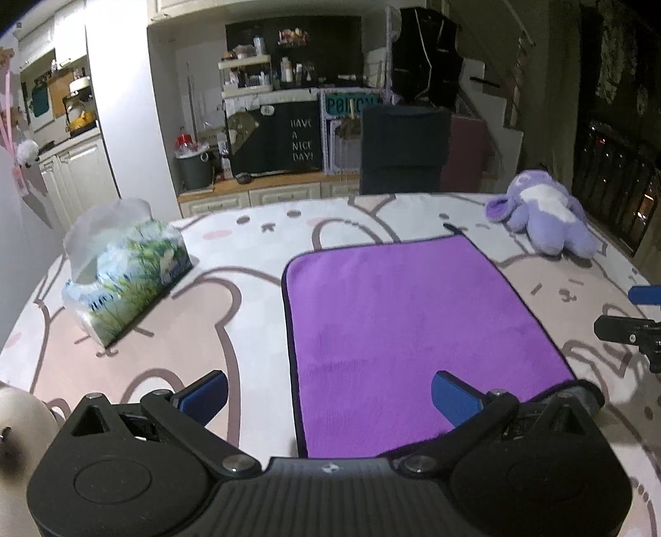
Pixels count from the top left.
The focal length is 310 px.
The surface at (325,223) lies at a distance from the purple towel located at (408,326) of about 9.3 in.
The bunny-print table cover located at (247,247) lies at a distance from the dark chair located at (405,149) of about 35.3 in.
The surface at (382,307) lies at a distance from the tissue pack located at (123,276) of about 11.7 in.
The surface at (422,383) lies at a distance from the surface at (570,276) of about 13.2 in.
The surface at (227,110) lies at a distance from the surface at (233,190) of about 21.5 in.
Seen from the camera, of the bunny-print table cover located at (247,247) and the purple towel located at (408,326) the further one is the bunny-print table cover.
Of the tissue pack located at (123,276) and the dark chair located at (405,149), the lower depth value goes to the tissue pack.
